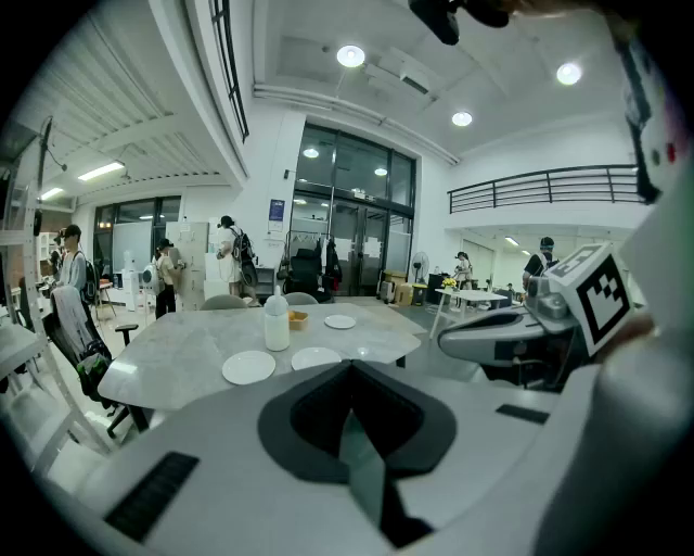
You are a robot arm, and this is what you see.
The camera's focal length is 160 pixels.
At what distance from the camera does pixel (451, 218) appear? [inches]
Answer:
176.3 in
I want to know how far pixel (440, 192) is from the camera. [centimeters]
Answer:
442.4 cm
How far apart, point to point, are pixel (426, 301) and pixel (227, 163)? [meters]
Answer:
5.148 m
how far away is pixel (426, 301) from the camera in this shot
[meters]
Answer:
4.187 m
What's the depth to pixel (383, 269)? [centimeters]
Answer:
429.7 cm
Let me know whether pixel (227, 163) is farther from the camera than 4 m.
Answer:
No
